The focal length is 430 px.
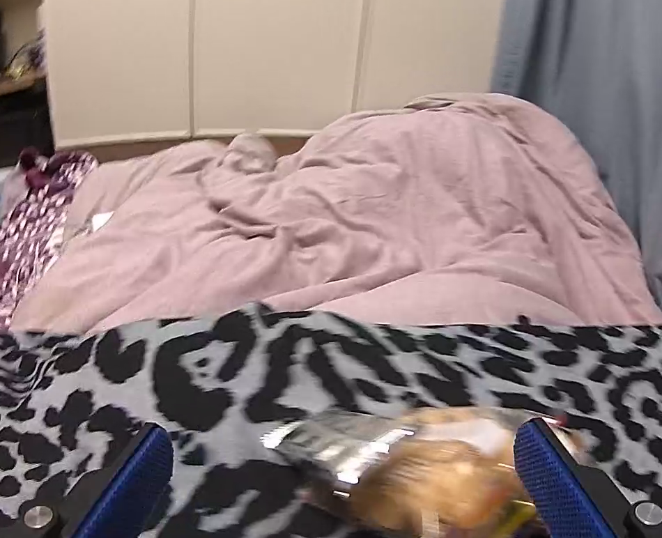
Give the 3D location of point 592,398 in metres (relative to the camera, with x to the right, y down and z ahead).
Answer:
(0.181, 0.087, 0.247)

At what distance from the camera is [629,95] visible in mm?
673

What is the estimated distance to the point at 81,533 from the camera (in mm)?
59

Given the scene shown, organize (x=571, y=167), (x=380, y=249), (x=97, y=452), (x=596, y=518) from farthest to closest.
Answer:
1. (x=571, y=167)
2. (x=380, y=249)
3. (x=97, y=452)
4. (x=596, y=518)

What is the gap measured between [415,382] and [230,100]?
1.039m

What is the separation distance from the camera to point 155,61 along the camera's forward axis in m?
0.984

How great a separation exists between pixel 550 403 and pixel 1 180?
4.441 ft

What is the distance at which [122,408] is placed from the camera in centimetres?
21.1

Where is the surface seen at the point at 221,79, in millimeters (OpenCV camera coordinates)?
(-293, -510, 1042)

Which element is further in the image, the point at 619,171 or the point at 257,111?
the point at 257,111

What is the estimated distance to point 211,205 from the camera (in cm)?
72.6

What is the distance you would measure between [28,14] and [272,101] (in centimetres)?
110.7

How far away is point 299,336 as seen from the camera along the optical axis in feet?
0.868

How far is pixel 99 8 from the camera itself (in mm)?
863

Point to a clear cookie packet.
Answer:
(414, 469)

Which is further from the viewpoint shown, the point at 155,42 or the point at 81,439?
the point at 155,42

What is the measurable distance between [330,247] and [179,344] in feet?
1.280

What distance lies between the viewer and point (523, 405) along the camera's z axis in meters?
0.240
